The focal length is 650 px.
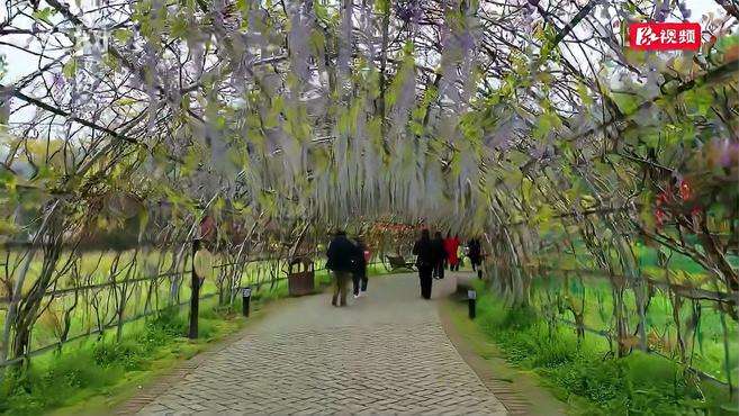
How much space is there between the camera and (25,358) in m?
5.12

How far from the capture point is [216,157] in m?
4.73

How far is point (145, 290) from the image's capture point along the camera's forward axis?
839 centimetres

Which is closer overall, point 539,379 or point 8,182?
point 8,182

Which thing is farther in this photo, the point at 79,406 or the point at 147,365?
the point at 147,365

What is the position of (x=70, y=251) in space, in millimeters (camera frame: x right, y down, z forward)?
(-2764, 400, 5980)

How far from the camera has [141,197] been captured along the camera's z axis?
6184mm

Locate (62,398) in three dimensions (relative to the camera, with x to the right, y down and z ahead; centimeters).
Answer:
(-238, 148, 501)

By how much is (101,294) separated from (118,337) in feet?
1.75

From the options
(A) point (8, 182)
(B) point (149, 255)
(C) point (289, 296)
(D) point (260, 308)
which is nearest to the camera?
(A) point (8, 182)

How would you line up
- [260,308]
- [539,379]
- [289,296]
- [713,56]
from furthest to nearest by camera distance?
1. [289,296]
2. [260,308]
3. [539,379]
4. [713,56]

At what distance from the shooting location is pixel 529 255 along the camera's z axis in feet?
30.2

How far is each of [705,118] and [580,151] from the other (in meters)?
1.97

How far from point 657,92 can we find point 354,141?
8.93 ft

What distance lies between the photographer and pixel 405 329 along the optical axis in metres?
9.32

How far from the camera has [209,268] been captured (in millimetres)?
8789

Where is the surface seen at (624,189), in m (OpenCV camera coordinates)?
(1.96, -0.14, 4.96)

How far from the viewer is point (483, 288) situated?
1419 cm

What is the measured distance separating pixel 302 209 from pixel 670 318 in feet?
25.5

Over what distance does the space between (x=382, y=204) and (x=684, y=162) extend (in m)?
11.7

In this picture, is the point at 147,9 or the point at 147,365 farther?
the point at 147,365

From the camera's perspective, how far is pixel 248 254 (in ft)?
41.2

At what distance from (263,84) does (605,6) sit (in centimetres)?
223
